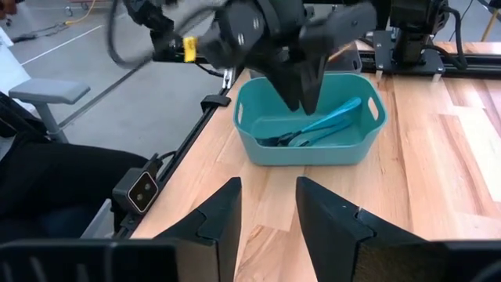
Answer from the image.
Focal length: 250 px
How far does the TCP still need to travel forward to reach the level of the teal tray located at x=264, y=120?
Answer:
Roughly 354 mm.
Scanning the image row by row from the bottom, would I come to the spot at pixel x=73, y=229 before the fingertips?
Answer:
Yes.
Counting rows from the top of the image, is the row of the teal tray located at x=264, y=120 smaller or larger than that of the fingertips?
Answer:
Smaller.
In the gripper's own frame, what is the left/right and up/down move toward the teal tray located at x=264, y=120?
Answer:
Right: 19 mm and down: 70 mm.
